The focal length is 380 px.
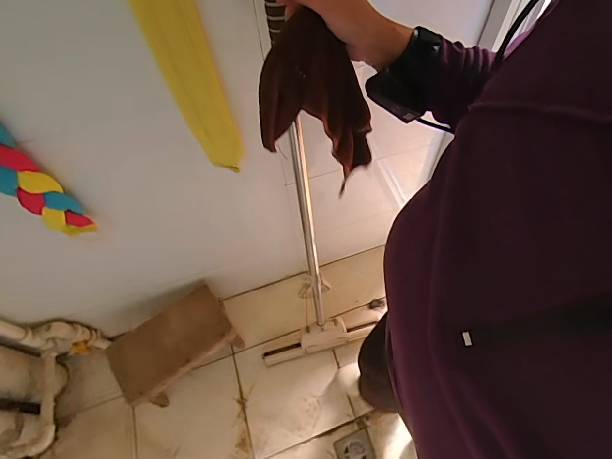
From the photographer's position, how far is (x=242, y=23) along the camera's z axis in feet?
2.12

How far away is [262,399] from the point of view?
4.091ft

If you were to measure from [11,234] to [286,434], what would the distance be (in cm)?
87.9

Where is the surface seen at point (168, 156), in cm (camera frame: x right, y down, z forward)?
(-28.6, -15.9, 82.4)

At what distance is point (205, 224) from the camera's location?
106.8cm

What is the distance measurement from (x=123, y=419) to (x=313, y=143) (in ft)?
3.28

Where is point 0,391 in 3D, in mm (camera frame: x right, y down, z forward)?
(-751, 394, 1083)

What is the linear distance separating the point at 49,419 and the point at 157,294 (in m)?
0.39

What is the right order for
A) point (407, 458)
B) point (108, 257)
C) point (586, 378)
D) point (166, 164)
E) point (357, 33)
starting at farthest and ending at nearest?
point (407, 458), point (108, 257), point (166, 164), point (357, 33), point (586, 378)

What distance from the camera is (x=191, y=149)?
2.748 feet

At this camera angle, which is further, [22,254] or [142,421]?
[142,421]

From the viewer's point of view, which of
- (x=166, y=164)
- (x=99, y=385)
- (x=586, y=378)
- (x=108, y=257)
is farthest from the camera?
(x=99, y=385)

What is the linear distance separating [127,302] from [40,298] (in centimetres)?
20.3

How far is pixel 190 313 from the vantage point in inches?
45.28

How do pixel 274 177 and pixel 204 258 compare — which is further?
pixel 204 258

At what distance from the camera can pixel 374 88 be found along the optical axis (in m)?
0.39

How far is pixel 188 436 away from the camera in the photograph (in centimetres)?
120.4

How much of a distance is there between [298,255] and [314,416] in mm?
485

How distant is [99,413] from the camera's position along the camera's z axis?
1.25 m

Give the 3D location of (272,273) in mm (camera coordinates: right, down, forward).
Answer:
(-106, 140, 1322)

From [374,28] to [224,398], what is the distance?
1.18 m

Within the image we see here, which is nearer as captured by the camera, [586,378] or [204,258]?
[586,378]

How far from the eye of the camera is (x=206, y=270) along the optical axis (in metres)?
1.19
